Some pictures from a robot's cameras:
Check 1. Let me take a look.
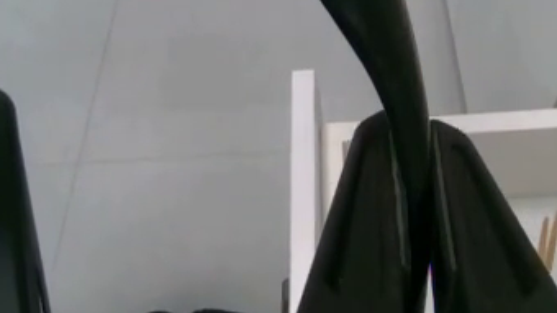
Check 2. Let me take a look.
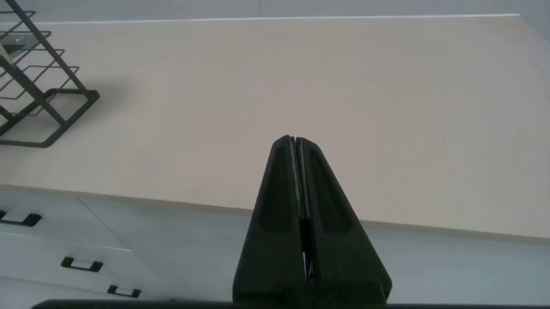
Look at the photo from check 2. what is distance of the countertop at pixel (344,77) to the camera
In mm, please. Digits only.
547
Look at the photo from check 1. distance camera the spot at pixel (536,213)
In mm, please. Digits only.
506
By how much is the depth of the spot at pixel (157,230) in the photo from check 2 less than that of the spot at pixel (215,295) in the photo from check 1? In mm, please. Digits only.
455
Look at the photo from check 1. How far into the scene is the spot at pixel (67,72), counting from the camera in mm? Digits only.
1271
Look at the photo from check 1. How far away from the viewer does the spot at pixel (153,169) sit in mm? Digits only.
1093
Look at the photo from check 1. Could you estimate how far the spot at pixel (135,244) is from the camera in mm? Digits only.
1026
